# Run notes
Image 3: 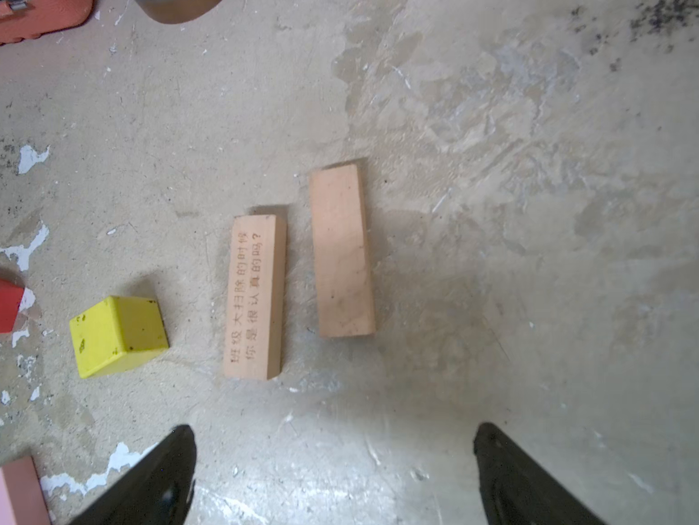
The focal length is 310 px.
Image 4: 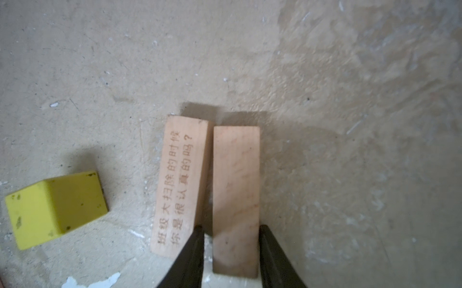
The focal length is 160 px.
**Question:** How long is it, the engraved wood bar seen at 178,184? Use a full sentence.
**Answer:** Based on the photo, the length of the engraved wood bar seen at 178,184 is estimated at 7.4 centimeters.

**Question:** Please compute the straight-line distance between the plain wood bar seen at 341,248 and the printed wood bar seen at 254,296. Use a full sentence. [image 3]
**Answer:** The straight-line distance between the plain wood bar seen at 341,248 and the printed wood bar seen at 254,296 is 4.8 centimeters.

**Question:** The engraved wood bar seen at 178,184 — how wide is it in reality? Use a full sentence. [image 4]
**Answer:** Edge to edge, the engraved wood bar seen at 178,184 spans 2.6 centimeters.

